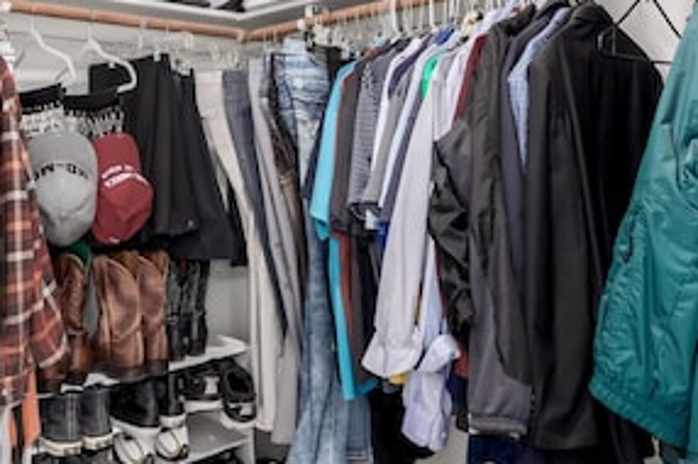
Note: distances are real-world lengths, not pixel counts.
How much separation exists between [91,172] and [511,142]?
965 millimetres

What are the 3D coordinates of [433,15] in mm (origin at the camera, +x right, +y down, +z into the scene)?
(217, -584, 1976)

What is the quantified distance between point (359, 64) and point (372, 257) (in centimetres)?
46

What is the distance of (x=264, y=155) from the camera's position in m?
1.97

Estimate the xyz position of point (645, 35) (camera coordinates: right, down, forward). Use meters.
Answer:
(0.69, -0.47, 1.83)

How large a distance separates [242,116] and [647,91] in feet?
3.29

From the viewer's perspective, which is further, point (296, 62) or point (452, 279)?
point (296, 62)

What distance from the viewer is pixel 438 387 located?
154cm

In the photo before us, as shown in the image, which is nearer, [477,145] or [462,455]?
[477,145]

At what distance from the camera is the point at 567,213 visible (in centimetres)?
139

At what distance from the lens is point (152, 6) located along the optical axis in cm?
198

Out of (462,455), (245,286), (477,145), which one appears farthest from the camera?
(245,286)

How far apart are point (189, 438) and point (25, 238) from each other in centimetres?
101

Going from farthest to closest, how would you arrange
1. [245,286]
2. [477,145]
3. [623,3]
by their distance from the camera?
[245,286] → [623,3] → [477,145]

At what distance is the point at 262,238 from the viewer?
1.98 m

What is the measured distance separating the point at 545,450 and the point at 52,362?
1.02 m

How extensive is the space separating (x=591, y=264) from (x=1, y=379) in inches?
46.3

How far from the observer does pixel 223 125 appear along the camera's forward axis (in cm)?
200

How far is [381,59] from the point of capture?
5.67 ft

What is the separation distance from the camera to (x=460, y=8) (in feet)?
6.28

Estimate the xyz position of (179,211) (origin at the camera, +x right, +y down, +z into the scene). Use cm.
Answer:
(-45, -6, 190)

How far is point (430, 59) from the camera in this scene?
162 cm

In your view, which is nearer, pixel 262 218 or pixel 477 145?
pixel 477 145
